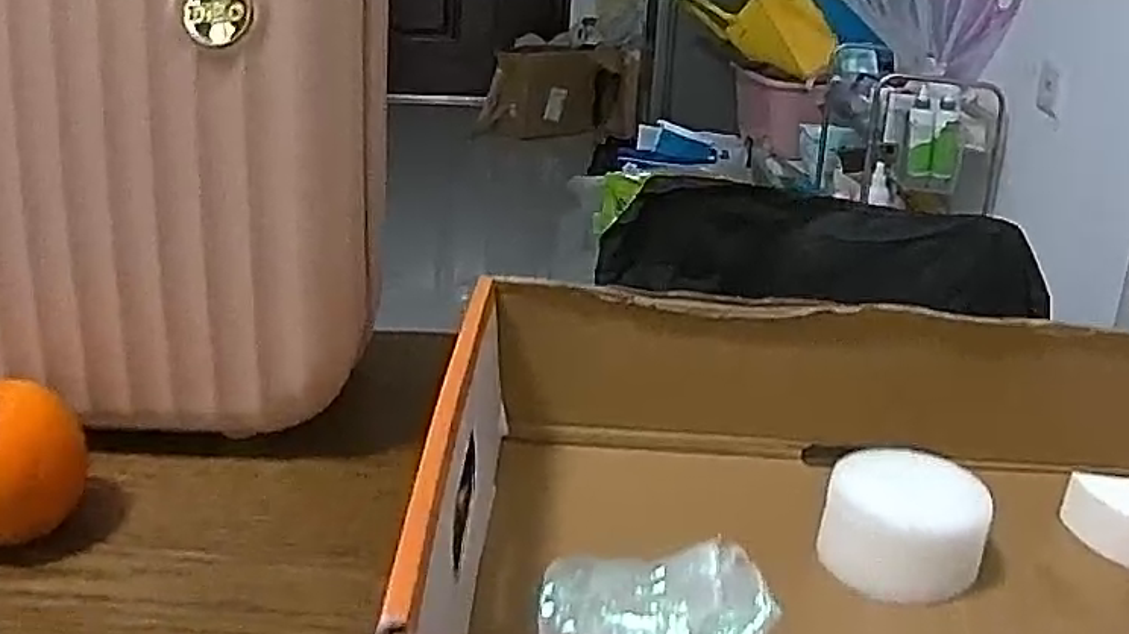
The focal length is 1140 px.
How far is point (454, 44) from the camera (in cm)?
458.3
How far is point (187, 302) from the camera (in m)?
0.409
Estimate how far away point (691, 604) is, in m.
0.285
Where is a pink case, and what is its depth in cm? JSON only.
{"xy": [25, 167], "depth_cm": 37.9}
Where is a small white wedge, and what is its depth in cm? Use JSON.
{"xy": [1113, 519], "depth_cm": 40.4}
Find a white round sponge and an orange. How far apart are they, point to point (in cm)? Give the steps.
White round sponge: at (905, 524), depth: about 36.7 cm
Orange: at (5, 463), depth: about 35.7 cm
Offset across the image: about 30.6 cm
Depth offset = 36.7 - 35.7 = 1.0 cm
Straight-line distance = sqrt(offset across the image^2 + depth offset^2) = sqrt(30.6^2 + 1.0^2) = 30.6 cm
